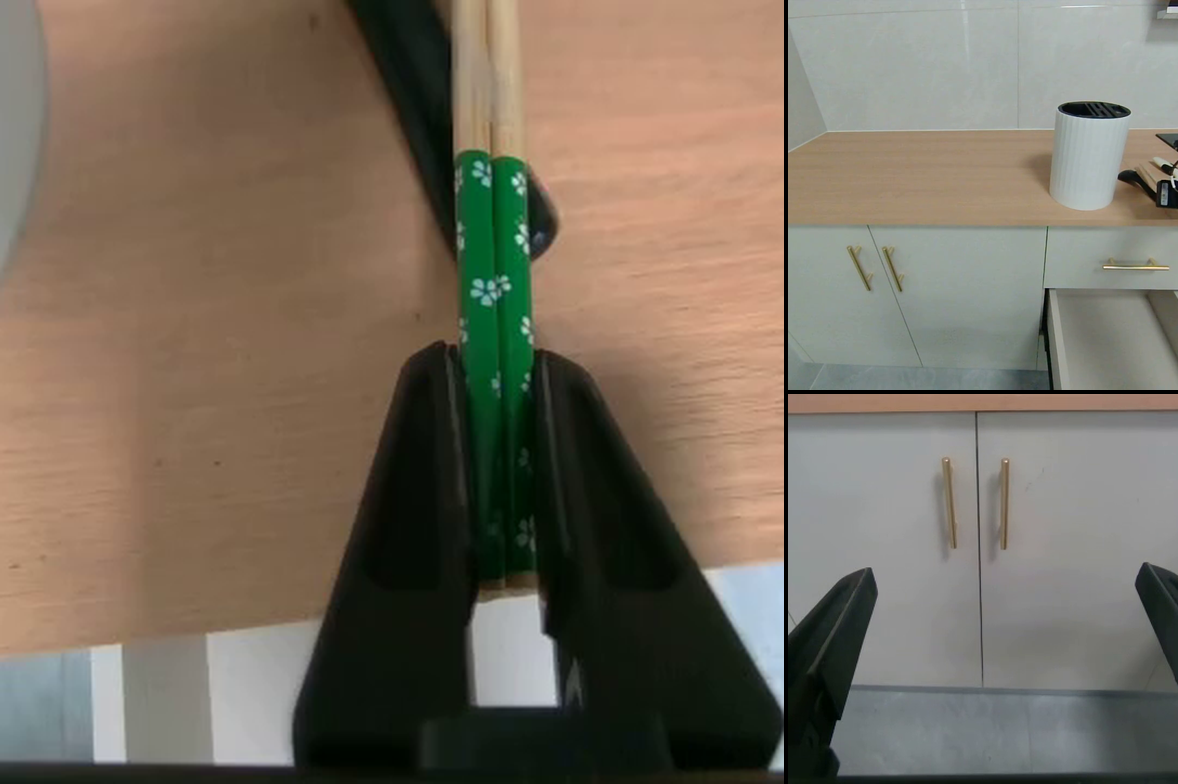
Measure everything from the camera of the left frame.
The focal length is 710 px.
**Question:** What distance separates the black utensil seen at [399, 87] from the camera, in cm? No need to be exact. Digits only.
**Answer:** 14

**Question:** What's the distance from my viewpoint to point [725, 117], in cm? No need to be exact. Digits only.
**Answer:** 14

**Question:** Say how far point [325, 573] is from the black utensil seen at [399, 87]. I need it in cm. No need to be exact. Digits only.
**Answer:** 9

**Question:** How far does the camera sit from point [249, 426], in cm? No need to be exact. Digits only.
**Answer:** 13

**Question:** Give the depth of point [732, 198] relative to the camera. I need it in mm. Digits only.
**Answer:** 132

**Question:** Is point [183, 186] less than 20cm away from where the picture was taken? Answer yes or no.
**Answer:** yes

